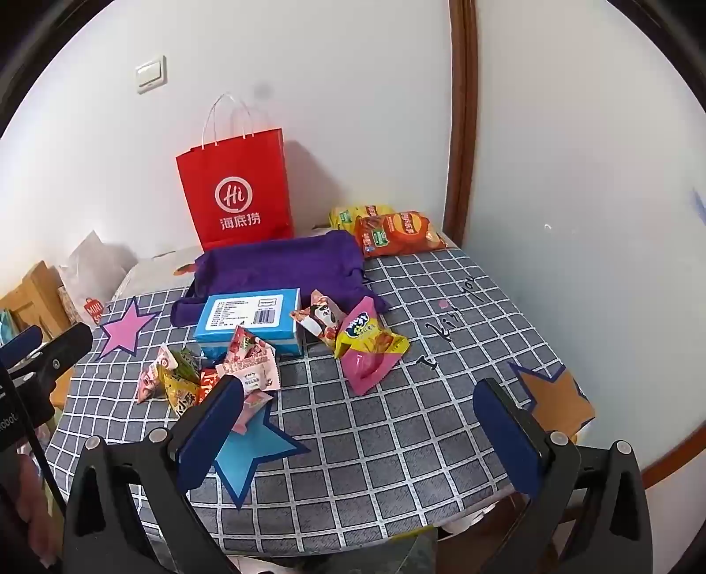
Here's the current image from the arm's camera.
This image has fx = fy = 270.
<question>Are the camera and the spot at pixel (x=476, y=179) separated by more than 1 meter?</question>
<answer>no</answer>
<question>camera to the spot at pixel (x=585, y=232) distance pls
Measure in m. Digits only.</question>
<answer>0.353</answer>
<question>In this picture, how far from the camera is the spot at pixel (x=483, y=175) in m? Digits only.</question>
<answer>0.613</answer>
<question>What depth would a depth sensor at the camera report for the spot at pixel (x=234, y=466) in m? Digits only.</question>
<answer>0.246</answer>
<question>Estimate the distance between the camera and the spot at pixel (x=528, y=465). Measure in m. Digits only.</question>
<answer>0.060</answer>
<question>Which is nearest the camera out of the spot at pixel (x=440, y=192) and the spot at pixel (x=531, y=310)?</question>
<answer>spot at pixel (x=531, y=310)</answer>
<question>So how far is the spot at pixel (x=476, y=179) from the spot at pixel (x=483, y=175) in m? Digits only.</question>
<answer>0.035</answer>
